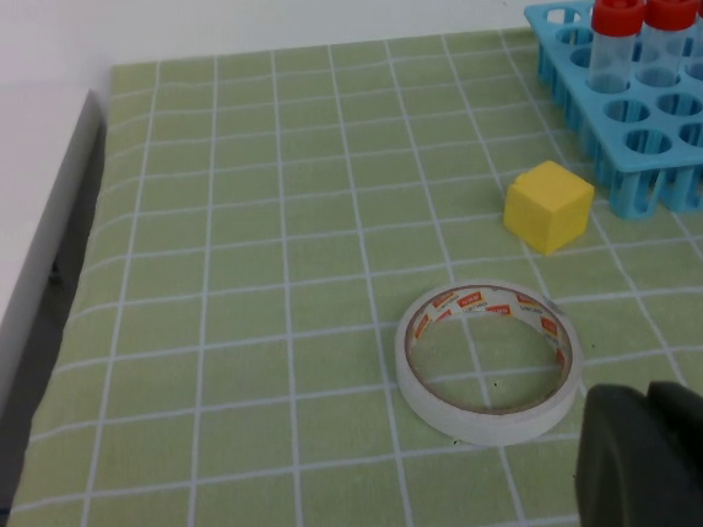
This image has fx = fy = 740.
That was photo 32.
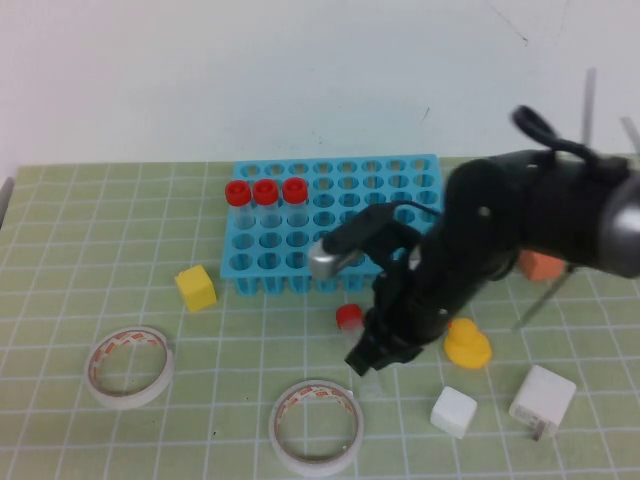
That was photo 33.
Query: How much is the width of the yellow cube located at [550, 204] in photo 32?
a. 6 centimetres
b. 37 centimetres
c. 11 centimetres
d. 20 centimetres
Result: a
